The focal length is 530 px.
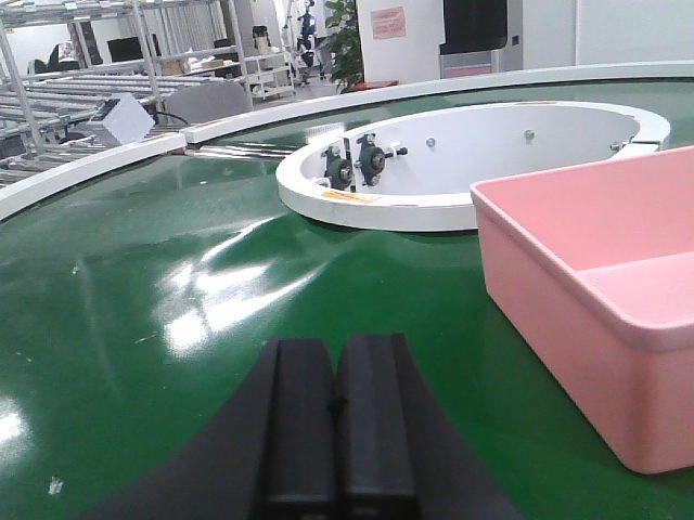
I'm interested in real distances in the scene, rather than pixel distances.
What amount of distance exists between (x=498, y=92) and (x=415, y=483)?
1.51 metres

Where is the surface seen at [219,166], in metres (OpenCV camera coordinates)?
(-0.232, -0.141, 1.090)

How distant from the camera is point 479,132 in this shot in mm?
1098

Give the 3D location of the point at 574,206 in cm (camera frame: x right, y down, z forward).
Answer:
(20.6, -2.5, 46.3)

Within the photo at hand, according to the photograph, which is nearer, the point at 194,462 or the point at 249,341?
the point at 194,462

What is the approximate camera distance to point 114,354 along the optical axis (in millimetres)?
473

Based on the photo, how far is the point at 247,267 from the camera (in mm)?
605

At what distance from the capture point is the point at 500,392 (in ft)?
1.18

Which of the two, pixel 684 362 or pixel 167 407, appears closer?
pixel 684 362

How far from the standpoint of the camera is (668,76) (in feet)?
4.23

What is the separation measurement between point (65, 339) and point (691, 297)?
1.784 ft

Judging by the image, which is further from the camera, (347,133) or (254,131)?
(254,131)

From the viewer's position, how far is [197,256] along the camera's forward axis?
0.66 meters

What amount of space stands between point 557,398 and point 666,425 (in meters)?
0.08

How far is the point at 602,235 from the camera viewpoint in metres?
0.47

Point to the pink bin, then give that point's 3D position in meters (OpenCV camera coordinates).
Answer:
(574,314), at (0.136, 0.045, 0.304)

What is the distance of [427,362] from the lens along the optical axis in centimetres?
40.0

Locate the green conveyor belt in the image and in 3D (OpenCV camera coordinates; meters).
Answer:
(163,325), at (-0.162, 0.086, 0.510)

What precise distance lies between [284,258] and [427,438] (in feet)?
1.74
